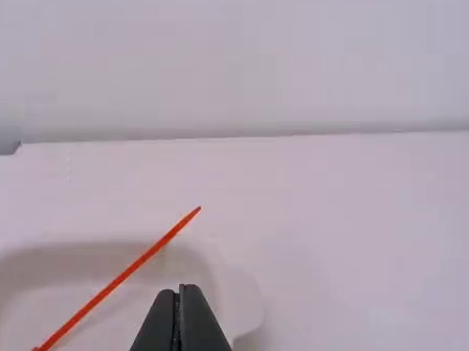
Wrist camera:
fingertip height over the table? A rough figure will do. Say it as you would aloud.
nineteen centimetres
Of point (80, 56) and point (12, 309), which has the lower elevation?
point (12, 309)
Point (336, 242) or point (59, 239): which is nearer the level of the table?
point (336, 242)
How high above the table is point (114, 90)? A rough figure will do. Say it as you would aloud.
seven centimetres
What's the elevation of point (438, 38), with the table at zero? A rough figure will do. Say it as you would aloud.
thirteen centimetres
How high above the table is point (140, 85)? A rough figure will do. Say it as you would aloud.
seven centimetres
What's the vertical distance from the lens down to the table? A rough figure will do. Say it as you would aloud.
twenty-seven centimetres
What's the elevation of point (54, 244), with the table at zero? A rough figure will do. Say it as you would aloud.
four centimetres
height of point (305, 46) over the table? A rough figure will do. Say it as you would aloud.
twelve centimetres
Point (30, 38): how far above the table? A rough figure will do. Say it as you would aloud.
fourteen centimetres
